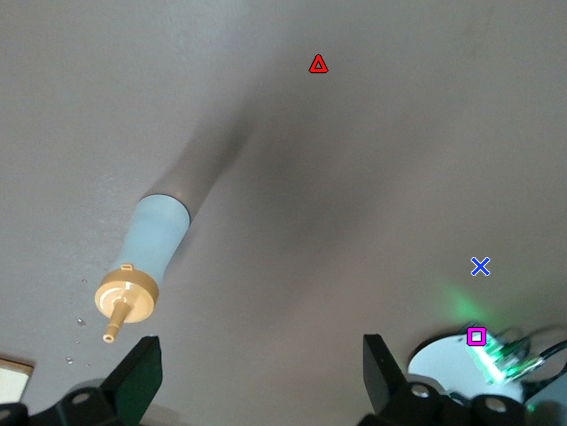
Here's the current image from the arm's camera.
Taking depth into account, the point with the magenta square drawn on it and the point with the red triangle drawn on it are 53.7 cm apart.
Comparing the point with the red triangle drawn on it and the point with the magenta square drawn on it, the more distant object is the point with the magenta square drawn on it.
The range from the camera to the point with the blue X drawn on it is 54.2 cm.
